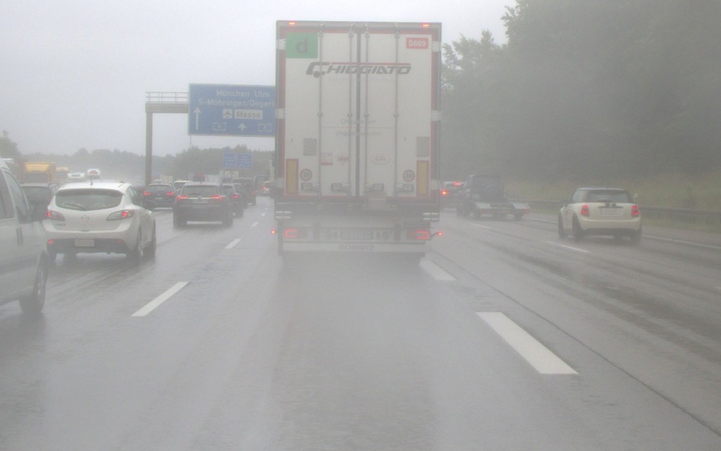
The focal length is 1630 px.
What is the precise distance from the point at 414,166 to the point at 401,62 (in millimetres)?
1615

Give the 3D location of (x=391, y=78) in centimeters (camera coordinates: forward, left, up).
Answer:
(2546, -49, 228)

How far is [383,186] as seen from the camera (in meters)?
25.4

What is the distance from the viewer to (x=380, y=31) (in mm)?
25129

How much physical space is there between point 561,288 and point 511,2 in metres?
4.44

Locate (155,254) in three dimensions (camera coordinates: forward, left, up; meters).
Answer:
(28.48, 3.58, -0.50)

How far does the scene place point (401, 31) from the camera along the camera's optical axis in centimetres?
2531

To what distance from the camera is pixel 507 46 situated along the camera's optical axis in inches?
996

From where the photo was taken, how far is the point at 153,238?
2852 cm

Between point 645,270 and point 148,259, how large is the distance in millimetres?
15905

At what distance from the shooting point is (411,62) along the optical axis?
2528 centimetres

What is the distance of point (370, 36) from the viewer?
997 inches

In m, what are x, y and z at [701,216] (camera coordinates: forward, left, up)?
(64.43, -13.49, 0.35)

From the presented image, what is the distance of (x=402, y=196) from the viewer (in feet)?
83.5

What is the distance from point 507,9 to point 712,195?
134ft

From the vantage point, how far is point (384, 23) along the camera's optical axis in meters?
25.3
